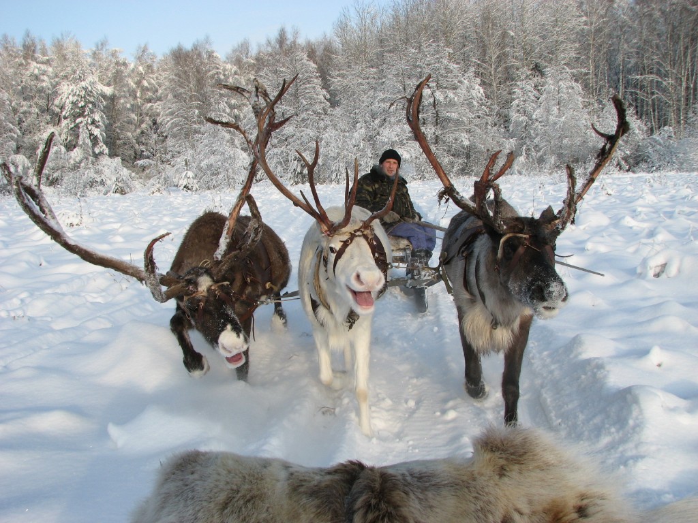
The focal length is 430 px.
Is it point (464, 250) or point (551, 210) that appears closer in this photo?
point (551, 210)

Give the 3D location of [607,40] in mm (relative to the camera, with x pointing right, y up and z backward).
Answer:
(23469, 20121, -38938)

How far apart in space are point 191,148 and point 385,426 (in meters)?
35.1

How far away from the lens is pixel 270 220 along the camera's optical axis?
13.8m

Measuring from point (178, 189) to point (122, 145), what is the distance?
12.8 m

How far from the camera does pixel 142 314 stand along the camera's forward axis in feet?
20.9

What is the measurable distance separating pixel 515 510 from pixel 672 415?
280 centimetres

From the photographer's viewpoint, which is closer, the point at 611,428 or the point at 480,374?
the point at 611,428

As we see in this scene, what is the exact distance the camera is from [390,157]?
7.54 metres

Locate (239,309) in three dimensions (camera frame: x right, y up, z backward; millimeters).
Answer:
(-1149, -505, -4496)

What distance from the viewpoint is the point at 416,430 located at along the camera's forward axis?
3.77 metres

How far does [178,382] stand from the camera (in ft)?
13.8

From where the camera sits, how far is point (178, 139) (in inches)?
1471

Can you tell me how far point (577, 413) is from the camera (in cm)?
352

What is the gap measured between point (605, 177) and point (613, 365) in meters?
16.3

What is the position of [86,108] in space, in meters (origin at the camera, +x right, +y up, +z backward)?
(-19.80, 11.53, -32.25)

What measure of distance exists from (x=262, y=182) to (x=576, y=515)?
29947mm

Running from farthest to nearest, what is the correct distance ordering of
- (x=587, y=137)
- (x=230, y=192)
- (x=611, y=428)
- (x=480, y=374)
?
(x=587, y=137), (x=230, y=192), (x=480, y=374), (x=611, y=428)

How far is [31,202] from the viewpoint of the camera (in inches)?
123

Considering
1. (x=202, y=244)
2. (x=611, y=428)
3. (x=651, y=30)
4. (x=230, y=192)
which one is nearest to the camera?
(x=611, y=428)

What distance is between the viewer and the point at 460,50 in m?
38.2

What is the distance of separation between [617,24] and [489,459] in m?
49.5

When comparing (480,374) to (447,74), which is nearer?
(480,374)
